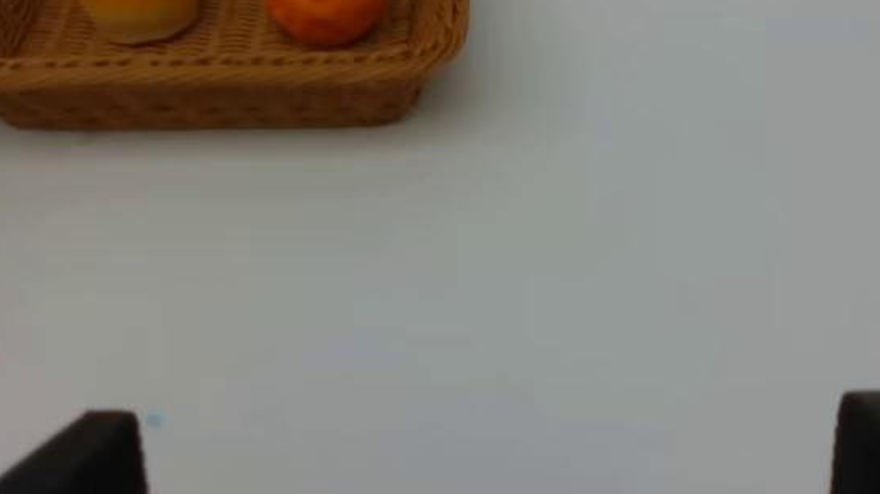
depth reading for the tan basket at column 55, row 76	18.8 inches.
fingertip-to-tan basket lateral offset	7.8 inches left.
